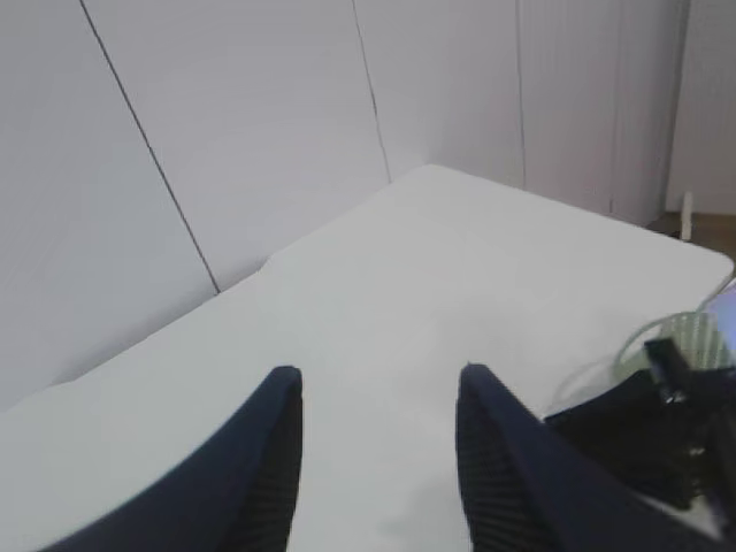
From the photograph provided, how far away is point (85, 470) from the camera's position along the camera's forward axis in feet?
2.358

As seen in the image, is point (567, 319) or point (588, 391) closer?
point (588, 391)

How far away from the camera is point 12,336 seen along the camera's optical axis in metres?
0.809

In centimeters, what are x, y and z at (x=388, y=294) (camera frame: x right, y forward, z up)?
(3.0, 88.0, -5.8)

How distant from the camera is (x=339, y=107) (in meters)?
1.021

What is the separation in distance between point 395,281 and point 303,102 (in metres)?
0.346

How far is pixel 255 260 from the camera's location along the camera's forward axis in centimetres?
102.8

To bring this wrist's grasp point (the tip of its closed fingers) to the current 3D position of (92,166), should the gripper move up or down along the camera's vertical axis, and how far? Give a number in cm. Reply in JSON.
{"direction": "up", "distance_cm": 16.0}

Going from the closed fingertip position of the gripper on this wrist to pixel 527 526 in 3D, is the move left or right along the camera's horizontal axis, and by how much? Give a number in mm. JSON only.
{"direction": "right", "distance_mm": 18}

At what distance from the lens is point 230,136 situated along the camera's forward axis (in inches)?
35.76

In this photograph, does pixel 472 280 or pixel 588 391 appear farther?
pixel 472 280

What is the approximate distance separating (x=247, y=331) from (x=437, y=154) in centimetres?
59.1

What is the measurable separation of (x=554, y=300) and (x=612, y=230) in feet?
0.626

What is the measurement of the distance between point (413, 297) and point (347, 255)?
17.7 centimetres

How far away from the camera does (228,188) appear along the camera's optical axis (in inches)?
37.03

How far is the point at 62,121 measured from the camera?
0.750m

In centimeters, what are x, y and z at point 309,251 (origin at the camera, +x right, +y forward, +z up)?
(-10.7, 102.9, 1.2)

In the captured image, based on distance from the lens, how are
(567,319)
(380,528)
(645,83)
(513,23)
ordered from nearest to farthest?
(380,528) < (567,319) < (513,23) < (645,83)

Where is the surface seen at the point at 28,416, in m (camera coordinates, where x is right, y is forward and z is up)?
(-0.491, 0.822, -0.229)

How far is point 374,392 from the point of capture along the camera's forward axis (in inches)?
28.49

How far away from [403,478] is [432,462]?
0.123ft

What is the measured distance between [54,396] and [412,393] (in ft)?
1.772

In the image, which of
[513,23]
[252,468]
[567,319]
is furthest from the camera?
[513,23]

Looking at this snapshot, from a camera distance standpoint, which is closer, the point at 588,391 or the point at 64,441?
the point at 588,391

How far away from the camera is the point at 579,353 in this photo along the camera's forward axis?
2.329 feet

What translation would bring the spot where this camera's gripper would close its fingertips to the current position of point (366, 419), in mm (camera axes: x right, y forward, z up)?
(-5, 572, -165)

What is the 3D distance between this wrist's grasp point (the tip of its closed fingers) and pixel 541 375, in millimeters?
619
